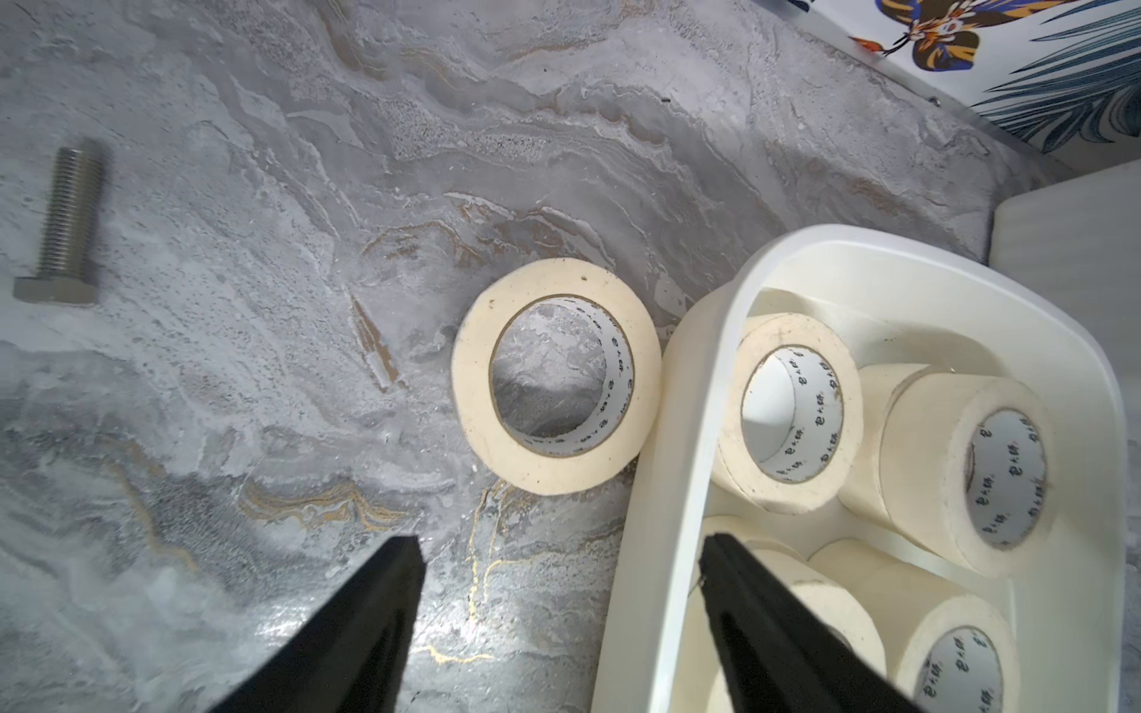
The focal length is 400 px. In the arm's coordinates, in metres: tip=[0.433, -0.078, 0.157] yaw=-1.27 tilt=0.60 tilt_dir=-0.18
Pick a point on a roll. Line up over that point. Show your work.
Roll: at (560, 464)
Going straight down, the gripper lands at: (497, 458)
Gap right in the image ~ 0.033 m
Gap up in the image ~ -0.005 m
Image right, in the arm's axes = (cos(yaw), sin(yaw)) = (cos(-1.27), sin(-1.27)) = (0.296, -0.955)
Image up, in the arm's axes = (-sin(yaw), cos(yaw)) = (0.955, 0.296)
Move = gap right * image right + gap up * image up = 0.033 * (0.296, -0.955) + (-0.005) * (0.955, 0.296) = (0.005, -0.033) m
New position = tip + move = (0.433, -0.078) + (0.005, -0.033) = (0.438, -0.111) m
Length of the move = sqrt(0.005**2 + (-0.033)**2) = 0.033 m
Lined up before the move (within 0.02 m)? 0.033 >= 0.02, so no
